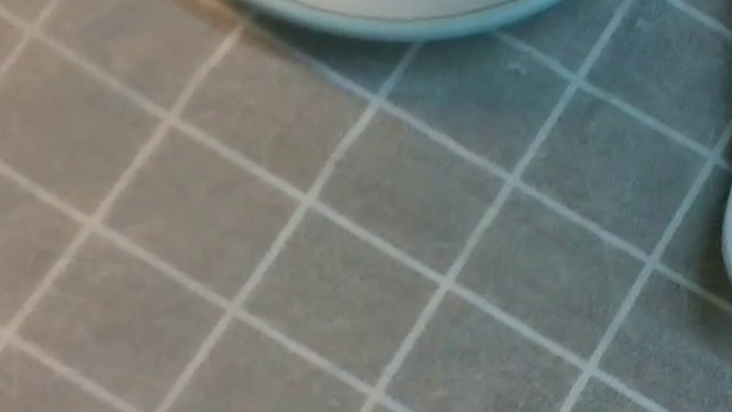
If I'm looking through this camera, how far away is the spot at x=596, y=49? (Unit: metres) Its depth is about 0.365m.
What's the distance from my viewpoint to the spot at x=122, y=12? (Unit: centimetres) Estimated at 37.4cm.
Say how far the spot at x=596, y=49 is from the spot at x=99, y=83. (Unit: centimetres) Roughly 15.1cm in a straight line.
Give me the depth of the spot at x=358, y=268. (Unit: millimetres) Maybe 344mm.
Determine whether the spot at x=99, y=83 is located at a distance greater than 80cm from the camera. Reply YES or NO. NO
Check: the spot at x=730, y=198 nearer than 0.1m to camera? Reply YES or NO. NO
